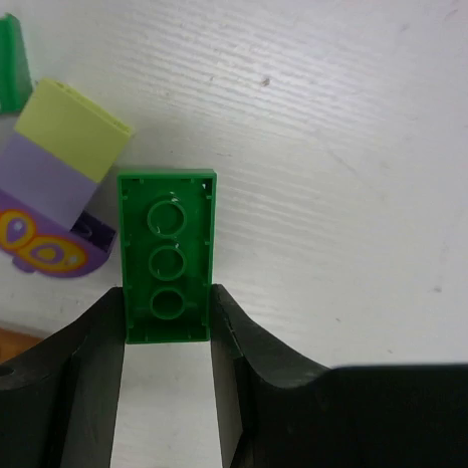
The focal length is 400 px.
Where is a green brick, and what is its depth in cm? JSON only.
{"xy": [166, 205], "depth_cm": 13.8}
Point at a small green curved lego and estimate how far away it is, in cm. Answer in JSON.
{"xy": [1, 80], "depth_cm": 13.5}
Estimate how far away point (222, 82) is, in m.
0.151
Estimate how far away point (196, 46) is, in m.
0.147
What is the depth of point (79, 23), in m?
0.142
